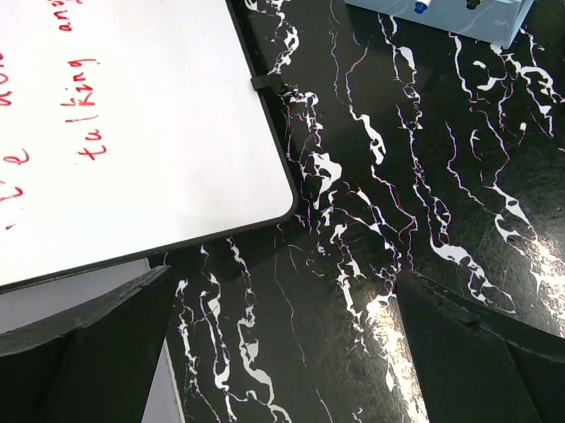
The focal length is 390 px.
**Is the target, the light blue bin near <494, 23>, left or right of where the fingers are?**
right

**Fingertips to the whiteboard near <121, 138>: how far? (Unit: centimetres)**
26.2 centimetres

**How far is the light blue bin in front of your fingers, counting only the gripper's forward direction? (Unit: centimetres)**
24.6 centimetres

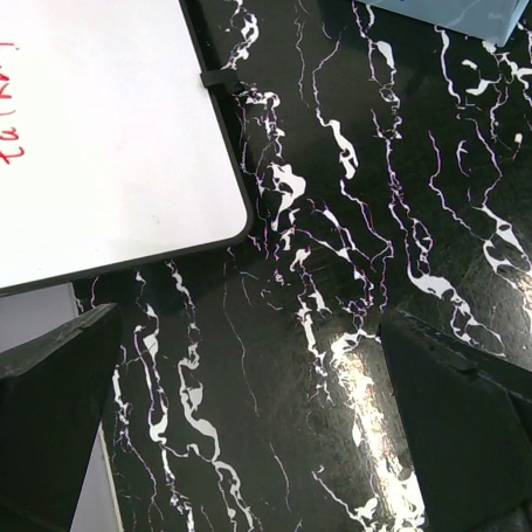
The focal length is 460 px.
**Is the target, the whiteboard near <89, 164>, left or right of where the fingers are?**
left

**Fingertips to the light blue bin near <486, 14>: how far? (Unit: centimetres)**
29.3 centimetres

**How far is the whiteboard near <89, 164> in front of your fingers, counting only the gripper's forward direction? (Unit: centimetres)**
18.8 centimetres

